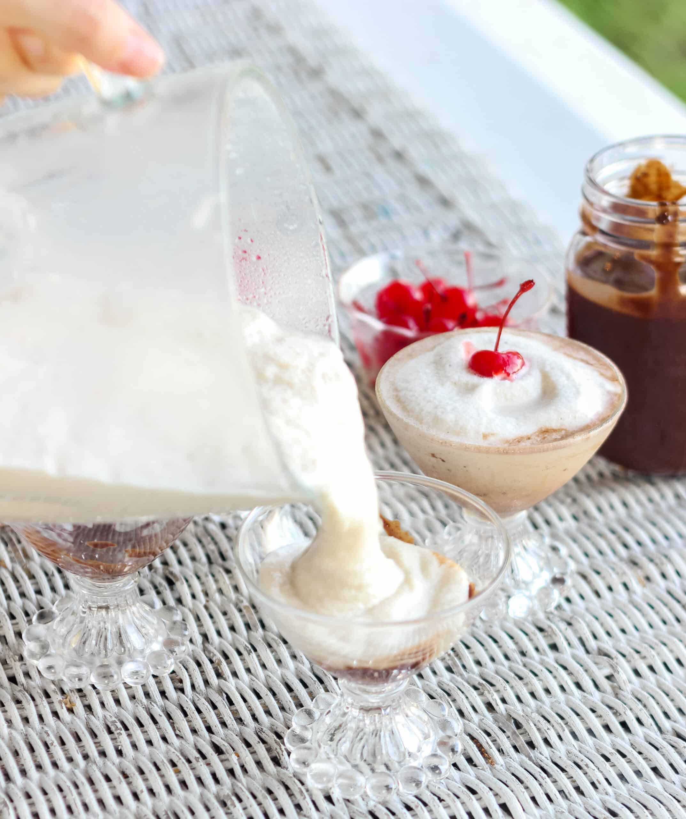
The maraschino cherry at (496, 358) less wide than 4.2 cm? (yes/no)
yes

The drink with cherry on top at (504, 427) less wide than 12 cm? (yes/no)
yes

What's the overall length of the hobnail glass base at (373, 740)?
around 6.1 cm

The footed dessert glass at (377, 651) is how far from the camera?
Roughly 50.8 cm from the viewpoint.

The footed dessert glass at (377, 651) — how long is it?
About 11.3 cm.

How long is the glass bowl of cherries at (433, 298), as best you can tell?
Probably 9.6 cm.

